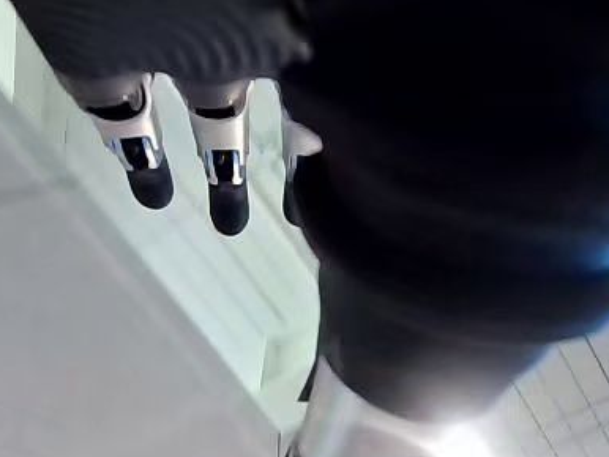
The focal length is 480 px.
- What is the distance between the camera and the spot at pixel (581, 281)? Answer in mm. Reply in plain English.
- Maybe 65 mm.
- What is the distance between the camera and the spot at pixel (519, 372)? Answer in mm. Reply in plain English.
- Maybe 93 mm.
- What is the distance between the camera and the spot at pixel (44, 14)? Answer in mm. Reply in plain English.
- Maybe 64 mm.
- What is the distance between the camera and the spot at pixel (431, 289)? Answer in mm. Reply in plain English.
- Maybe 67 mm.
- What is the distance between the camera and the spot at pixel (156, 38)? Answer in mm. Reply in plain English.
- Maybe 64 mm.
